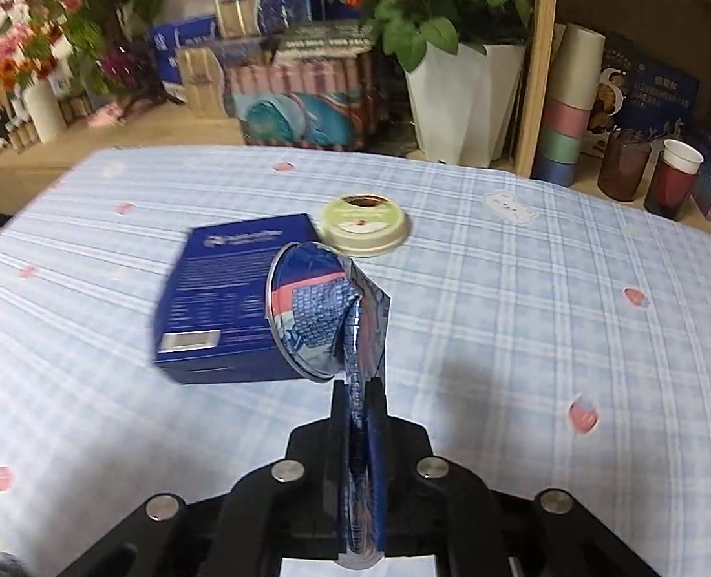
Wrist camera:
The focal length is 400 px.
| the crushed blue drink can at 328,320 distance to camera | 12.0 cm |
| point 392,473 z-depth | 7.9 cm |
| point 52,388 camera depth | 27.1 cm |
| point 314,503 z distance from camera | 7.1 cm |
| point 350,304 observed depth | 11.9 cm |
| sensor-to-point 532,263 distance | 35.9 cm |
